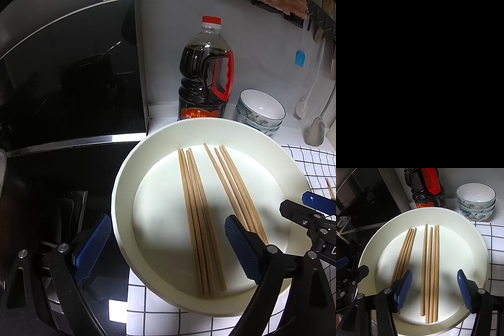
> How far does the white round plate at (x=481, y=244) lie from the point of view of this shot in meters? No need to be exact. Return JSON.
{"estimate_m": 0.14}
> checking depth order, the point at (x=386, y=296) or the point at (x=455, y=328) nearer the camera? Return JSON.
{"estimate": "point at (x=386, y=296)"}
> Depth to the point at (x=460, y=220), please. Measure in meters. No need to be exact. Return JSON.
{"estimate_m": 0.19}
